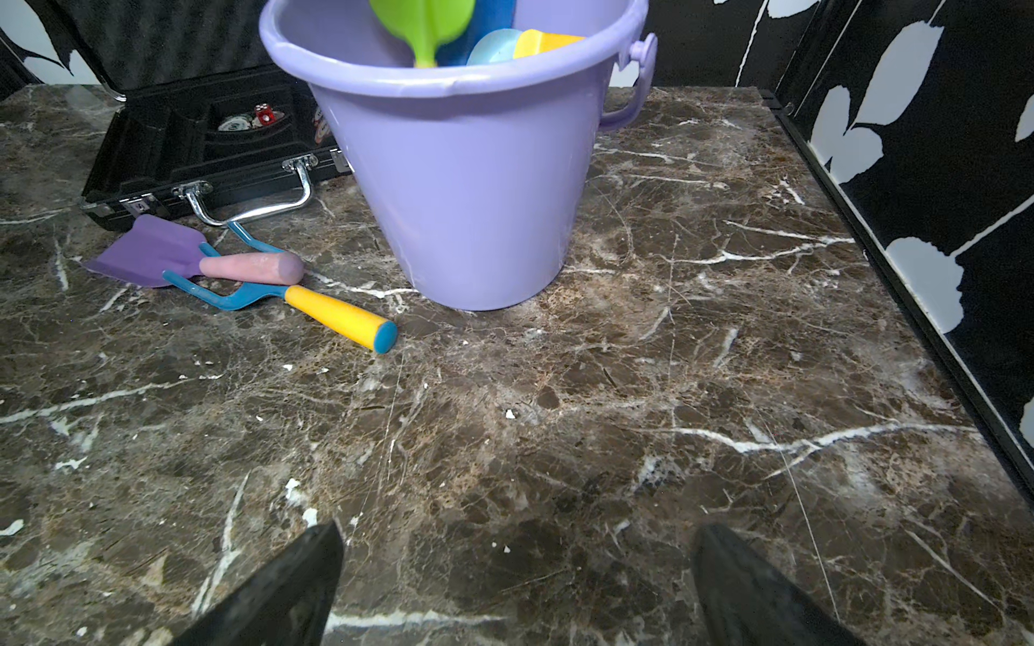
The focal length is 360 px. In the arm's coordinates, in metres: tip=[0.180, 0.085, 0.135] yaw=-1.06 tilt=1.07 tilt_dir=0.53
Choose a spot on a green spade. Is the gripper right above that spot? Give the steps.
Green spade: at (420, 22)
Spot straight below the gripper: (524, 571)
Error right in the image: about -0.063 m
Error up in the image: about 0.288 m
Image right, in the arm's axes = (cos(yaw), sin(yaw)) = (cos(-1.06), sin(-1.06)) = (0.489, -0.872)
Image up, in the arm's axes = (-sin(yaw), cos(yaw)) = (0.872, 0.489)
Move = error right * image right + error up * image up = -0.063 * (0.489, -0.872) + 0.288 * (0.872, 0.489) = (0.220, 0.196) m
Target = tip + move = (0.180, 0.085) + (0.220, 0.196) = (0.400, 0.281) m
Distance to move = sqrt(0.220^2 + 0.196^2) = 0.295 m
Lined up (within 0.02 m)? 0.295 >= 0.02, so no
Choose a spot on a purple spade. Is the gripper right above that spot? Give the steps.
Purple spade: at (152, 252)
Spot straight below the gripper: (524, 571)
Error right in the image: about -0.348 m
Error up in the image: about 0.238 m
Image right, in the arm's axes = (cos(yaw), sin(yaw)) = (cos(-1.06), sin(-1.06)) = (0.489, -0.872)
Image up, in the arm's axes = (-sin(yaw), cos(yaw)) = (0.872, 0.489)
Move = error right * image right + error up * image up = -0.348 * (0.489, -0.872) + 0.238 * (0.872, 0.489) = (0.037, 0.420) m
Target = tip + move = (0.180, 0.085) + (0.037, 0.420) = (0.217, 0.505) m
Distance to move = sqrt(0.037^2 + 0.420^2) = 0.422 m
Lined up (within 0.02 m)? 0.422 >= 0.02, so no
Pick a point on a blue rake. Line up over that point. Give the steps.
Blue rake: at (245, 293)
Spot straight below the gripper: (524, 571)
Error right in the image: about -0.239 m
Error up in the image: about 0.190 m
Image right, in the arm's axes = (cos(yaw), sin(yaw)) = (cos(-1.06), sin(-1.06)) = (0.489, -0.872)
Image up, in the arm's axes = (-sin(yaw), cos(yaw)) = (0.872, 0.489)
Move = error right * image right + error up * image up = -0.239 * (0.489, -0.872) + 0.190 * (0.872, 0.489) = (0.049, 0.301) m
Target = tip + move = (0.180, 0.085) + (0.049, 0.301) = (0.229, 0.386) m
Distance to move = sqrt(0.049^2 + 0.301^2) = 0.305 m
Lined up to begin with (within 0.02 m)? 0.305 >= 0.02, so no
